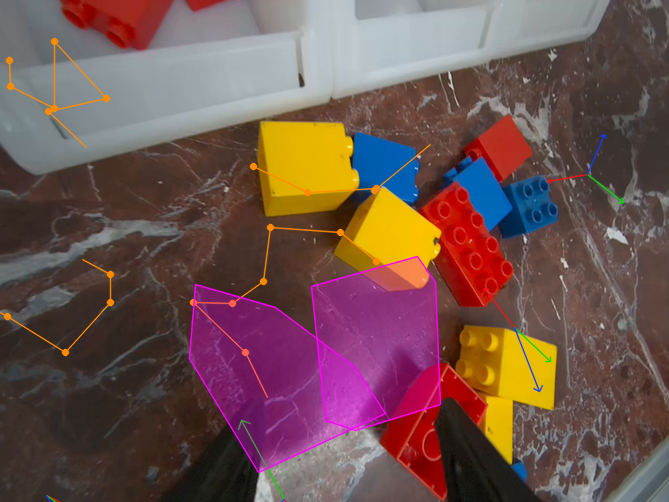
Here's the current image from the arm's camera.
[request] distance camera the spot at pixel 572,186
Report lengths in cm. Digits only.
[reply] 23.1
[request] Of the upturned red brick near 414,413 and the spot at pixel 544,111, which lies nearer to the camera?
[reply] upturned red brick near 414,413
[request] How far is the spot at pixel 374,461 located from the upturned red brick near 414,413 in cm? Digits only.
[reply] 3.5
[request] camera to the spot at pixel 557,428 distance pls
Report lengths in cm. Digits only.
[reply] 19.1
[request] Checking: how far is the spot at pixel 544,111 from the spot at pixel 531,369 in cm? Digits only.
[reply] 19.9
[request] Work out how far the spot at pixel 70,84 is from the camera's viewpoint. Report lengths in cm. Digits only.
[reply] 10.0
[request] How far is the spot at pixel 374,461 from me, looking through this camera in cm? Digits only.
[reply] 15.3
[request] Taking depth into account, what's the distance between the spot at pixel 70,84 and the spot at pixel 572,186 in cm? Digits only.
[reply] 31.0
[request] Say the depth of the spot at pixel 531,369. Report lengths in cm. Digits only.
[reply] 15.2
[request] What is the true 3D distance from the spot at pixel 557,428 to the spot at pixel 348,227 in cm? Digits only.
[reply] 18.9
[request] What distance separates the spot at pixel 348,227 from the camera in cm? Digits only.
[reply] 16.2
